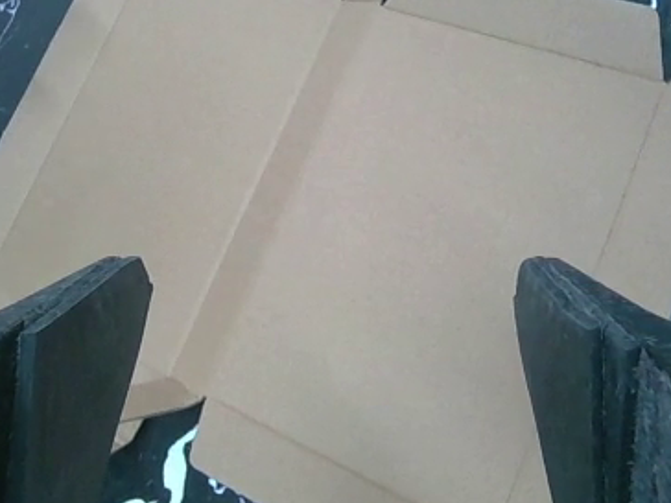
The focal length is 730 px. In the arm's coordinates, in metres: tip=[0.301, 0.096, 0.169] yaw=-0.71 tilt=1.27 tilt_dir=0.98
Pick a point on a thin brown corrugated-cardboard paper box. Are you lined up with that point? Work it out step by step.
Thin brown corrugated-cardboard paper box: pixel (332, 166)
Spot straight below the gripper: (472, 366)
Offset right in the picture ≈ -0.058 m
Offset up in the picture ≈ 0.092 m
Picture right, in the arm's axes = (cos(yaw), sin(yaw)) = (cos(-0.71), sin(-0.71)) = (0.758, -0.652)
Picture up, in the arm's axes = (-sin(yaw), cos(yaw)) = (0.652, 0.758)
Move = offset right · picture right + offset up · picture up = -0.058 · (0.758, -0.652) + 0.092 · (0.652, 0.758) = (0.016, 0.108) m
New position = tip + move = (0.301, 0.096) + (0.016, 0.108) = (0.317, 0.204) m
Distance to move = √(0.016² + 0.108²) = 0.109 m
Lined up (within 0.02 m)? 0.109 ≥ 0.02, so no
